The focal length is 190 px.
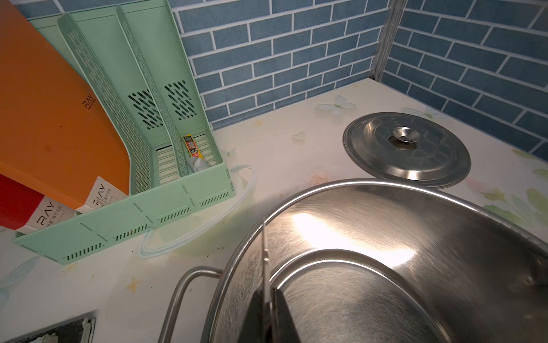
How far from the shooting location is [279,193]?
40.4cm

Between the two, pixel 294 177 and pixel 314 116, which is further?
pixel 314 116

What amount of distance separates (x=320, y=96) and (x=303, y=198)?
21.85 inches

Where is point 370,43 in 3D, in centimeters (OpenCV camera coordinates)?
(34.0, -43.3, 63.3)

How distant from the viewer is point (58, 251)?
31.7 centimetres

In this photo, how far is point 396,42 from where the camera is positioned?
62.1 cm

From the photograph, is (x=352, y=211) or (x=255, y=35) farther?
(x=255, y=35)

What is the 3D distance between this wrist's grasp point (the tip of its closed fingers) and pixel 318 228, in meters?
0.146

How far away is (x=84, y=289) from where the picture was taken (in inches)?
12.33

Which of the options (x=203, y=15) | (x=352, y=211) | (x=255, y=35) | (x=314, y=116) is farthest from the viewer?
(x=314, y=116)

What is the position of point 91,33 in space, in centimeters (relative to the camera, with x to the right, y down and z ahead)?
(-31.7, -25.4, 34.7)

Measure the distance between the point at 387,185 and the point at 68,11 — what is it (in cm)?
55.9

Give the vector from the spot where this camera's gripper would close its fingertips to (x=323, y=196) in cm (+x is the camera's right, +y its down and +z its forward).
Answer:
(5.6, -3.9, 9.7)

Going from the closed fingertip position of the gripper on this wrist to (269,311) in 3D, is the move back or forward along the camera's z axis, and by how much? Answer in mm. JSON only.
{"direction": "back", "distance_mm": 17}

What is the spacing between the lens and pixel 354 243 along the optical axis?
239 mm

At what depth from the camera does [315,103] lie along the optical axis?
619 mm

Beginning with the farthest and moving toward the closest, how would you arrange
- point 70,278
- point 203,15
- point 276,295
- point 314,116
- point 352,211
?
1. point 314,116
2. point 203,15
3. point 70,278
4. point 352,211
5. point 276,295

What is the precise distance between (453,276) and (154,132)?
605mm

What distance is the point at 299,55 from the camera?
0.554 meters

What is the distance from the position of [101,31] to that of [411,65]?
803mm

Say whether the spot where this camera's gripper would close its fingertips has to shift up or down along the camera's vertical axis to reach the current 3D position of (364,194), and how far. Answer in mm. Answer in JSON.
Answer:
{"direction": "up", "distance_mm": 40}

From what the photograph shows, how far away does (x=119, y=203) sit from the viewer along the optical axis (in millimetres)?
304

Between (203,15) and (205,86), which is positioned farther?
(205,86)

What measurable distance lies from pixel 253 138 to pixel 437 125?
0.470 metres

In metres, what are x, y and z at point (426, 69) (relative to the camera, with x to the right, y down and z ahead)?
(0.477, -0.321, 0.575)

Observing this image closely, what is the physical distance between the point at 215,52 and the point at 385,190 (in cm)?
47.3

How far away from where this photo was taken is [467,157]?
0.418 meters
